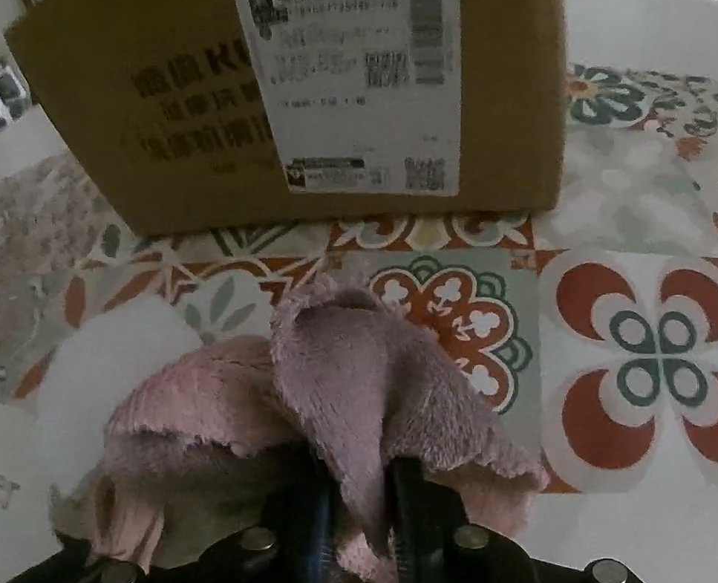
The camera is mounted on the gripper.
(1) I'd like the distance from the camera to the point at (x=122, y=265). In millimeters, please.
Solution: approximately 246 millimeters
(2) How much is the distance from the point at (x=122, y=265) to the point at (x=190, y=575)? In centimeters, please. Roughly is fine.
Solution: approximately 22 centimeters
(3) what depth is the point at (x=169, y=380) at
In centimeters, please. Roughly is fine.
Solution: approximately 11 centimeters
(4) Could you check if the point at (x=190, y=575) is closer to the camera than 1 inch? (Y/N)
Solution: N
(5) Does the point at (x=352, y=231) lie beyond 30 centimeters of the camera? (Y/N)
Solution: N
